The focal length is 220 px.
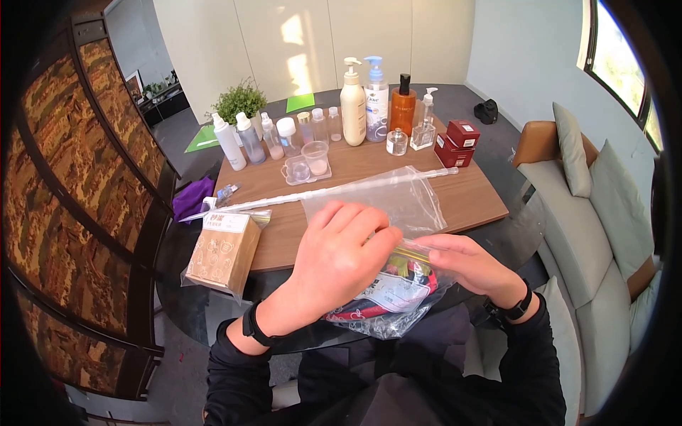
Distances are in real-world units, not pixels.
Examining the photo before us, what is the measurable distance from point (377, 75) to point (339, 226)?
0.438 m

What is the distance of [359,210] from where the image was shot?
195 mm

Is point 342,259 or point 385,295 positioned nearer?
point 342,259

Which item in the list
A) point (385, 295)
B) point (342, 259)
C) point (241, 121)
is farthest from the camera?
point (241, 121)

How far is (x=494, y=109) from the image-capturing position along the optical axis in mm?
1556

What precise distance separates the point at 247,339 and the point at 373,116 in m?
0.549

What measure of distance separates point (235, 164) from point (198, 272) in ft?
1.090

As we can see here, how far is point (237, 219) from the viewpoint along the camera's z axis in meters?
0.407

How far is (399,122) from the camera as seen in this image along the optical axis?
1.874ft

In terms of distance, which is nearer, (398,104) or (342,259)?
(342,259)

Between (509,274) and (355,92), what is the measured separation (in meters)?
0.473

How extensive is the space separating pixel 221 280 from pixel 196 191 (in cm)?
32.8

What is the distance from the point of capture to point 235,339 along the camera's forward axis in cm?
22.3

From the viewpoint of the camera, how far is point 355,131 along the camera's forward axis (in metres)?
0.550

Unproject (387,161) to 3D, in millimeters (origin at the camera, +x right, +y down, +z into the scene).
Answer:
(131, -114, 548)

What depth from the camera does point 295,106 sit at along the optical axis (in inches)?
84.22

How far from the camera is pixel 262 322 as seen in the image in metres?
0.207

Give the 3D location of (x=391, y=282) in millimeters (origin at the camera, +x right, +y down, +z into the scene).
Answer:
(63, 89, 234)

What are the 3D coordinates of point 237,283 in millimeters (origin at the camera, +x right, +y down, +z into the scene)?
(-177, 140, 343)

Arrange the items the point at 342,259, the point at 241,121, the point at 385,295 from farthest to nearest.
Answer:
the point at 241,121 > the point at 385,295 > the point at 342,259

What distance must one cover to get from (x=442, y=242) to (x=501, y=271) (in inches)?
3.46

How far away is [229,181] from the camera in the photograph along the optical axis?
561mm
